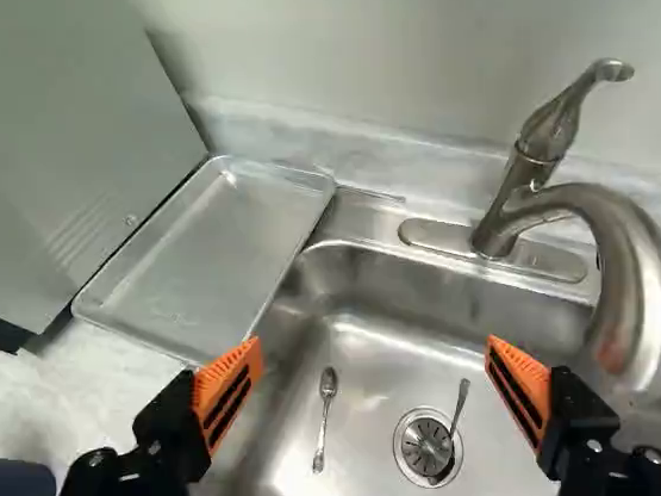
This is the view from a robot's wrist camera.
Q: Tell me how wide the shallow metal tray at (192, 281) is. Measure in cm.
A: 31.9 cm
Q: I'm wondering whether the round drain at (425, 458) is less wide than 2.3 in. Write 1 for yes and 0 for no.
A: 0
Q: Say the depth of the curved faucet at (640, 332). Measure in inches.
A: 5.7 in
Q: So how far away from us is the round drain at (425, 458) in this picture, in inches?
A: 17.7 in
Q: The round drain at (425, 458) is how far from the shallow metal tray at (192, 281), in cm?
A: 43.4 cm
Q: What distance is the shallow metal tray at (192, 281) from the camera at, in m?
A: 0.373 m
